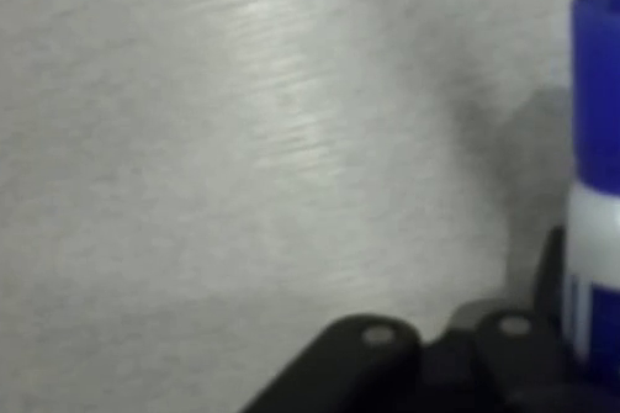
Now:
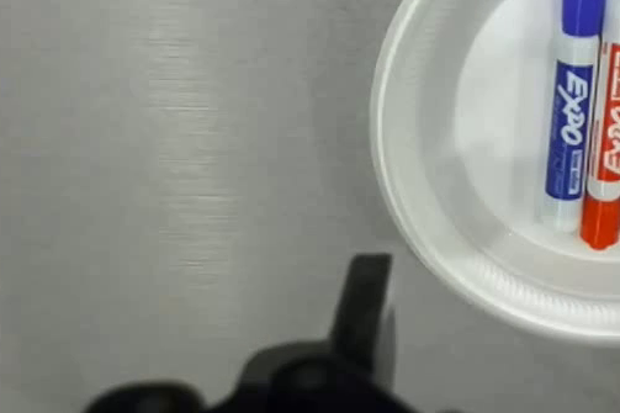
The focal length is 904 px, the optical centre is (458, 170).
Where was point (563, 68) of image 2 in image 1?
out of view
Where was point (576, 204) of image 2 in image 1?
out of view
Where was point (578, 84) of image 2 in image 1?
out of view
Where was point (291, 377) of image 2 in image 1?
on the gripper
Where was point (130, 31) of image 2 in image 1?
out of view
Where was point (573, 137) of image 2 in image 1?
out of view
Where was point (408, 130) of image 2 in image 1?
out of view
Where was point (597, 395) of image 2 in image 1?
out of view
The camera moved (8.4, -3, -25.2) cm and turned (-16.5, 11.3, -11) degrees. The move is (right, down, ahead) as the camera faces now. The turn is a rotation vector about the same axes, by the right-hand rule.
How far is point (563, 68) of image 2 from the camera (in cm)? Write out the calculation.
In image 1: out of view, so can't triangulate
Estimated depth ≈ 37.9 cm
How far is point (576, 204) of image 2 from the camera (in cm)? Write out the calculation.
In image 1: out of view, so can't triangulate
Estimated depth ≈ 41.2 cm
